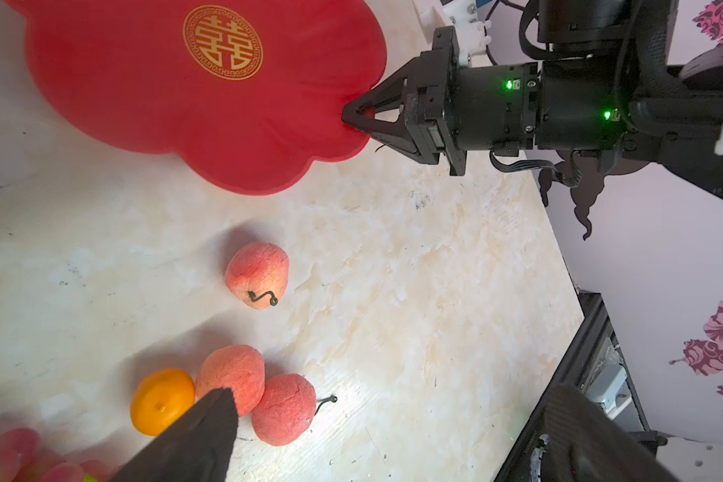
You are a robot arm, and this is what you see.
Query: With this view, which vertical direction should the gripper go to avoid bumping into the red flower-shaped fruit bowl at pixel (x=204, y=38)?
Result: down
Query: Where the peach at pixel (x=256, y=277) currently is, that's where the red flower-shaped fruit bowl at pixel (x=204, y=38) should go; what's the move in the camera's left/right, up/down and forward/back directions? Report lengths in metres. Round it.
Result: right 0.06, down 0.17, back 0.04
